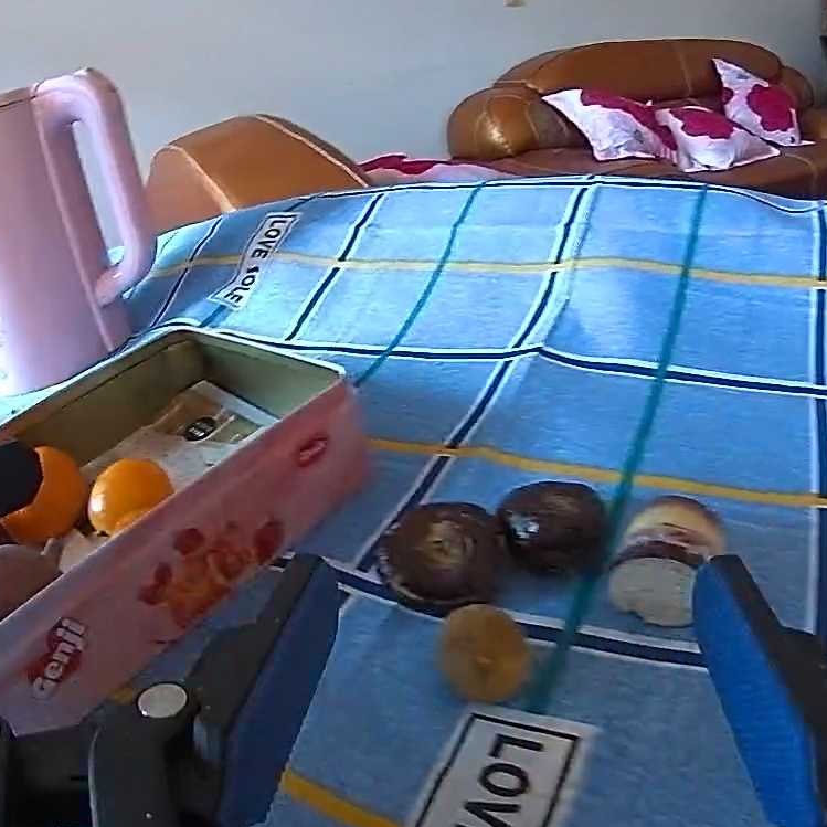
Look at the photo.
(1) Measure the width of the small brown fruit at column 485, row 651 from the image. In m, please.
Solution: It measures about 0.025 metres.
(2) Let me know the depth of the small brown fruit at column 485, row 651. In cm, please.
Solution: About 17.3 centimetres from the camera.
